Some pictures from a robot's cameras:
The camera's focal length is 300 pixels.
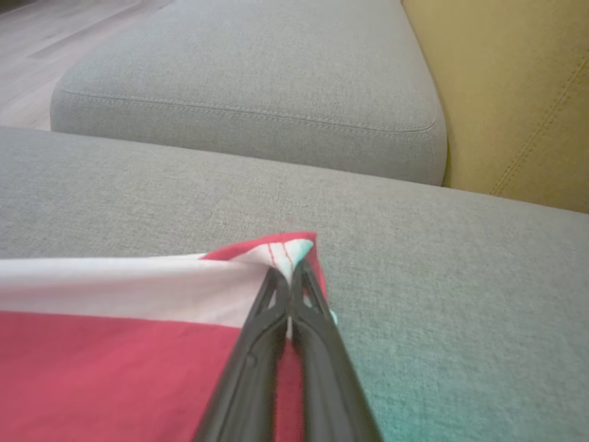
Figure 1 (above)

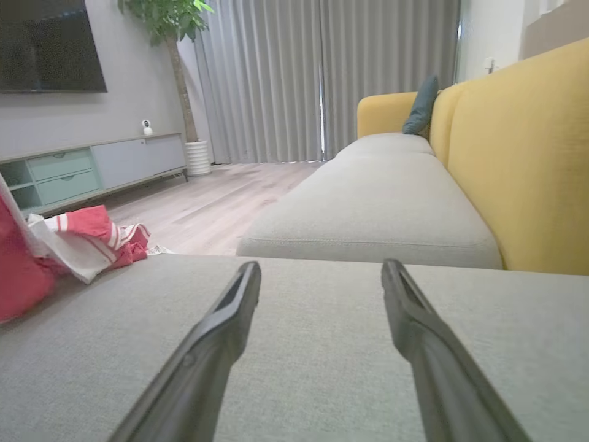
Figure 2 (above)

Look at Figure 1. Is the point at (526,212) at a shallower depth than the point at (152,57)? yes
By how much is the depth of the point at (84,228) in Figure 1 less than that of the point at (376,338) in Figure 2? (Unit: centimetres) 9.8 cm
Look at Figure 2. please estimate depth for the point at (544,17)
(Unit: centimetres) ~116.3 cm
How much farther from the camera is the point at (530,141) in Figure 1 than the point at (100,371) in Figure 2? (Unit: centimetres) 4.6 cm
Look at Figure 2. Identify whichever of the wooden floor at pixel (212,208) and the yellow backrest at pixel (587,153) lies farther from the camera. the wooden floor
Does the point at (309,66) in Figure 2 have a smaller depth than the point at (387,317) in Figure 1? no
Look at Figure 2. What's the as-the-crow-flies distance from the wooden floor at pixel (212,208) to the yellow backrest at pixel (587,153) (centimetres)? ~206.8 cm
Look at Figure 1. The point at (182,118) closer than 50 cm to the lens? yes
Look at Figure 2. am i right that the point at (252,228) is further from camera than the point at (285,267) yes
